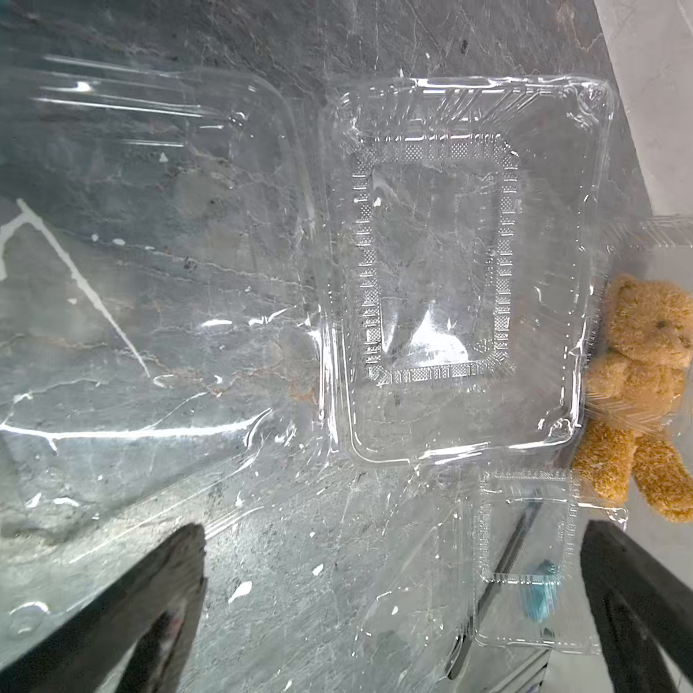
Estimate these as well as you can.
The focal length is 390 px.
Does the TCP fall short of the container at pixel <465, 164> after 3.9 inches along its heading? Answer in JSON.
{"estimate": true}
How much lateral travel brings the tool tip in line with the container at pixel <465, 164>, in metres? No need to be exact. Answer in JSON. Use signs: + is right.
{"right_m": 0.05}
